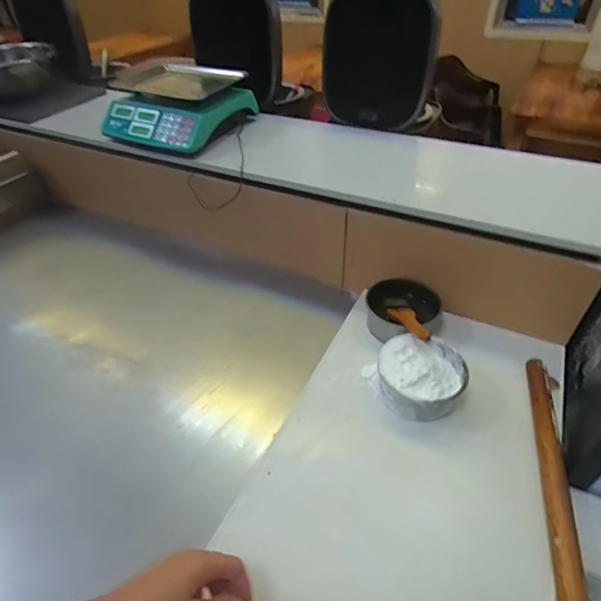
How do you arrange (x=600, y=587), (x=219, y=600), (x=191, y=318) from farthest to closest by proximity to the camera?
(x=191, y=318)
(x=600, y=587)
(x=219, y=600)

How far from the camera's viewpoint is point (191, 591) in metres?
0.37

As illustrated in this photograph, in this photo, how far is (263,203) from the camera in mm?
873

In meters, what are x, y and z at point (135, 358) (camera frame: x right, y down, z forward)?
(-0.385, 0.134, 0.957)

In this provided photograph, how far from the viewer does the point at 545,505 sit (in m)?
0.53

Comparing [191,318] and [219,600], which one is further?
[191,318]

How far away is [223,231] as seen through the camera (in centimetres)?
92.6

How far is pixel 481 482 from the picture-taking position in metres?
0.56

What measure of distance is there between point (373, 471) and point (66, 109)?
1294 millimetres

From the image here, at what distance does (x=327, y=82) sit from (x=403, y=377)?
0.80 m

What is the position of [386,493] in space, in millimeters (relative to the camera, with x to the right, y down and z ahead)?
(119, 268, 570)

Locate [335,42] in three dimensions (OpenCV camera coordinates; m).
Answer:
(0.083, -0.603, 0.962)

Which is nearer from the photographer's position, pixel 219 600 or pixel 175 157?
pixel 219 600

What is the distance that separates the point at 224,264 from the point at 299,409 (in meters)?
0.46

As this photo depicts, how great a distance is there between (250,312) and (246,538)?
22.39 inches

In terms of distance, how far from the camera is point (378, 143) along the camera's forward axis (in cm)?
101.6

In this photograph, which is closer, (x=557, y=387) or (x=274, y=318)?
(x=557, y=387)

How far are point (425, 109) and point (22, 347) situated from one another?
1.07 metres

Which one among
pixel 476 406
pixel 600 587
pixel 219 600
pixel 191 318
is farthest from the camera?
pixel 191 318

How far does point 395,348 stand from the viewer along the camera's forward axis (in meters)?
0.67

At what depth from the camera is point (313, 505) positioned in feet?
1.83

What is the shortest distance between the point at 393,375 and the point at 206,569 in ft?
1.18

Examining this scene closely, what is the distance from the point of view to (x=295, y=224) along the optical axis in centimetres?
91.8
